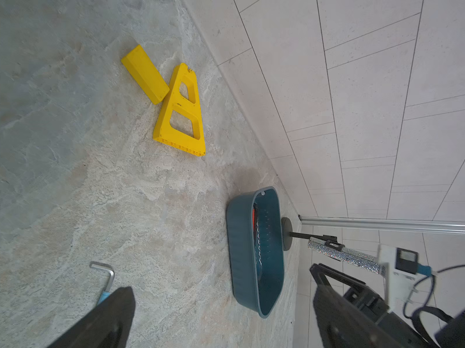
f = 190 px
To bring the fingertips to the smaller yellow block at (137,62), the gripper must move 0.106 m to the left, 0.104 m up and 0.209 m forward.
